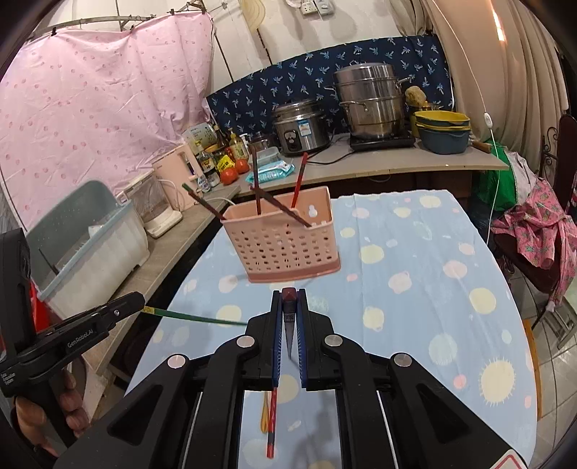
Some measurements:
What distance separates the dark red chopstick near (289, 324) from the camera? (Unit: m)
0.117 m
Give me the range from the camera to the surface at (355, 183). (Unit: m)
0.794 m
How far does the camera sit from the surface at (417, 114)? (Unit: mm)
639 mm
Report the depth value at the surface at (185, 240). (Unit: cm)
59.9 cm
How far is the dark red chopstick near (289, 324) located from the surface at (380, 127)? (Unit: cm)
89.0 cm
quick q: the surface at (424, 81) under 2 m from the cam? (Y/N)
Y
